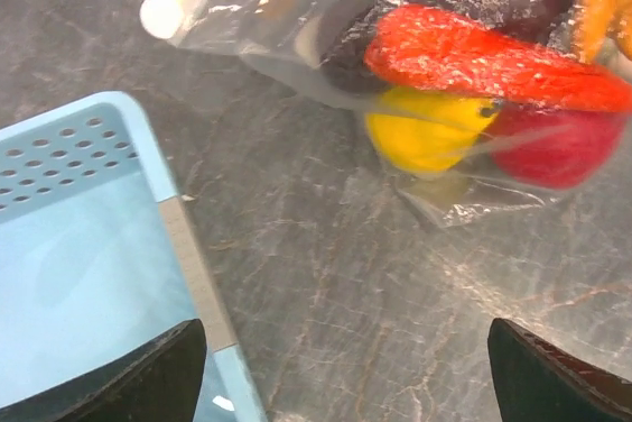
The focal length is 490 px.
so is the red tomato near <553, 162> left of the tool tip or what no
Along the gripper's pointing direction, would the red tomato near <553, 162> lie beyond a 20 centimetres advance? no
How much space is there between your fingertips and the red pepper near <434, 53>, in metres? 0.134 metres from the fingertips.
